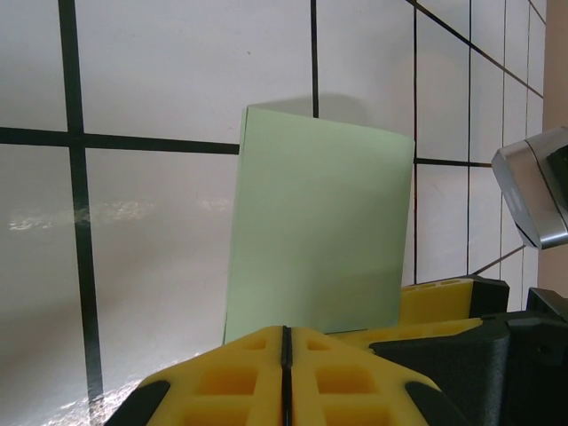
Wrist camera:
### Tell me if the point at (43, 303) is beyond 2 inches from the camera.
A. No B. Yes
B

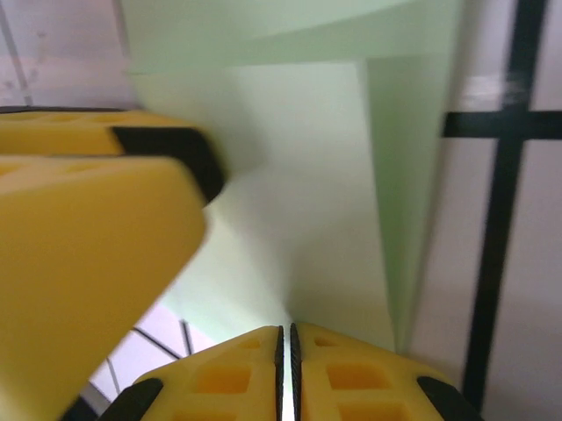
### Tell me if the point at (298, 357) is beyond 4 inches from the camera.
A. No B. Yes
A

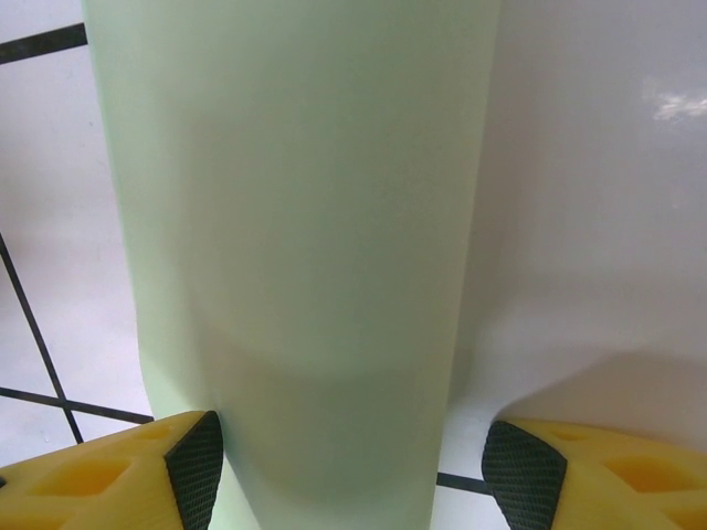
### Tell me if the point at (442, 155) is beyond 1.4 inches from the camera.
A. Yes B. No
A

